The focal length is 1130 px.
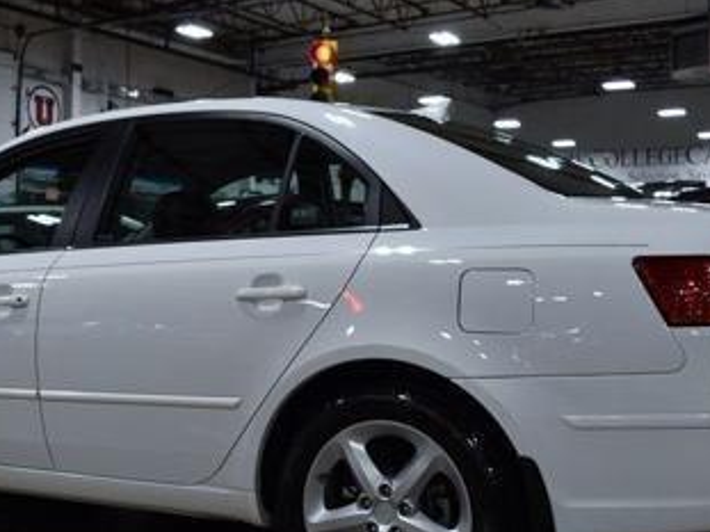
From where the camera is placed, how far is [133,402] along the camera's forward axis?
327 centimetres

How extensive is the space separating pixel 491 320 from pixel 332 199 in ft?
2.04

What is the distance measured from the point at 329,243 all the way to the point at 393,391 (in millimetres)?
440

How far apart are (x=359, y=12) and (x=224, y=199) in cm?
2390

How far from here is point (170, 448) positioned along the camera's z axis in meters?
3.23

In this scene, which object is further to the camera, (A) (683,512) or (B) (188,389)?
(B) (188,389)

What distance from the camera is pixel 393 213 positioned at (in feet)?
9.98

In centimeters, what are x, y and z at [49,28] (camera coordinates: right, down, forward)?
(-654, -508, 2385)

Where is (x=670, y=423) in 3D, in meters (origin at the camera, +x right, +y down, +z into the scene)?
(0.72, 0.36, 2.68)

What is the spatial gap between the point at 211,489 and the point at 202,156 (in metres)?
1.02

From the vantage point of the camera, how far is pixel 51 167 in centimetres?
379

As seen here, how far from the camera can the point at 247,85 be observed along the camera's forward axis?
100 ft

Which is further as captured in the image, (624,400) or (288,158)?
(288,158)

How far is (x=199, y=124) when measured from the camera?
11.5 ft

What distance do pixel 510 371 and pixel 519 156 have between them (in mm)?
878

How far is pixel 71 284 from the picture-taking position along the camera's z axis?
11.2 feet

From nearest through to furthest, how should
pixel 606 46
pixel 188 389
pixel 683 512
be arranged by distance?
pixel 683 512
pixel 188 389
pixel 606 46

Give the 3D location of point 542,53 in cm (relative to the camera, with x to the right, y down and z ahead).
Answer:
(483, -551, 2994)

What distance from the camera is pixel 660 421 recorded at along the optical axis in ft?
8.81

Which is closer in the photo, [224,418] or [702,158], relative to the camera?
[224,418]

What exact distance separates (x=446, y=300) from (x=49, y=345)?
131 cm

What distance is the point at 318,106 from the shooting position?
336 centimetres

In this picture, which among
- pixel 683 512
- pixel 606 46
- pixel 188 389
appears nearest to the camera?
pixel 683 512
